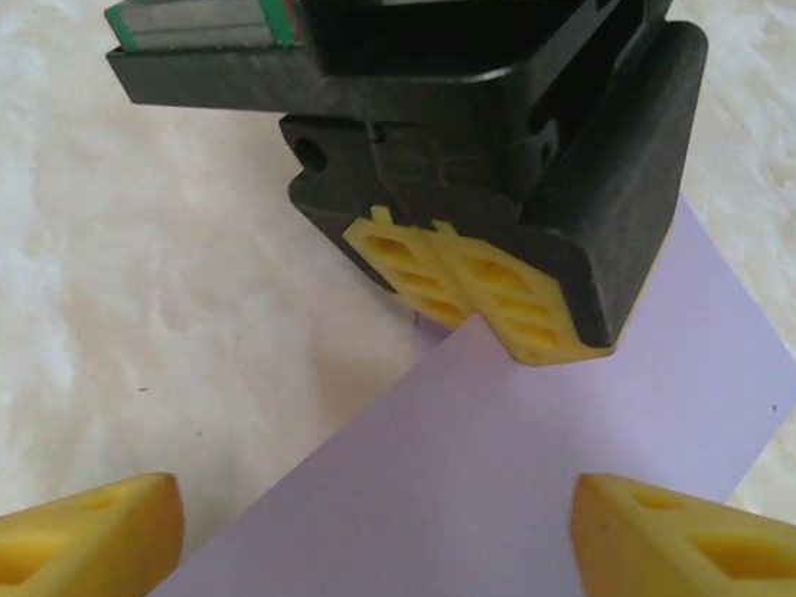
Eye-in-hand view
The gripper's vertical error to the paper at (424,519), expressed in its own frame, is 2.8 cm down.
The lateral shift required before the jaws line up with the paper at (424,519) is 1.0 cm to the right.
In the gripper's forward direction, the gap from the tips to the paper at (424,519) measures 2.1 cm.
